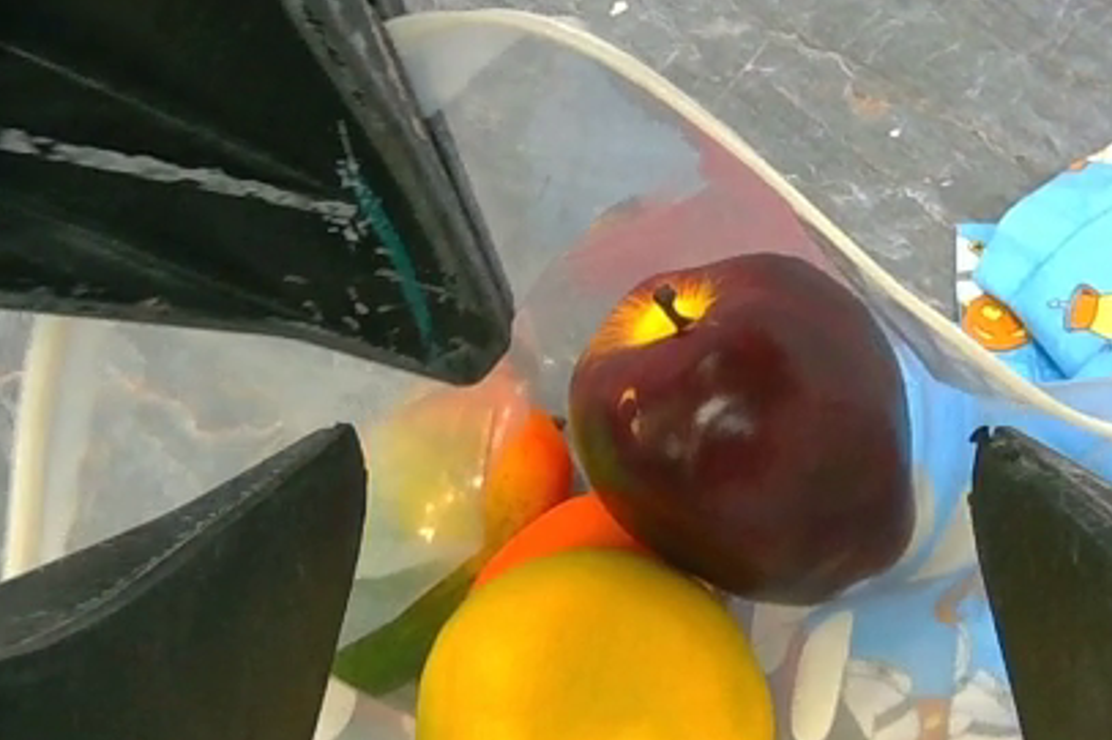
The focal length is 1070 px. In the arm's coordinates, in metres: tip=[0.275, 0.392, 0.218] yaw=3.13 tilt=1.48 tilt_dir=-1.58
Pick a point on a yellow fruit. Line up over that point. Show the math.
Yellow fruit: at (596, 714)
Where the gripper would land: (666, 625)
Gap right in the picture ≈ -0.014 m
Gap up in the picture ≈ -0.018 m
Picture right, in the arm's axes = (cos(yaw), sin(yaw)) = (cos(3.13), sin(3.13)) = (-1.000, 0.012)
Picture up, in the arm's axes = (-sin(yaw), cos(yaw)) = (-0.012, -1.000)
Move = gap right × picture right + gap up × picture up = -0.014 × (-1.000, 0.012) + (-0.018) × (-0.012, -1.000) = (0.014, 0.018) m
New position = tip + move = (0.275, 0.392) + (0.014, 0.018) = (0.289, 0.410) m
Distance to move = √(0.014² + 0.018²) = 0.023 m
Lined up to begin with (within 0.02 m)? 0.023 ≥ 0.02, so no
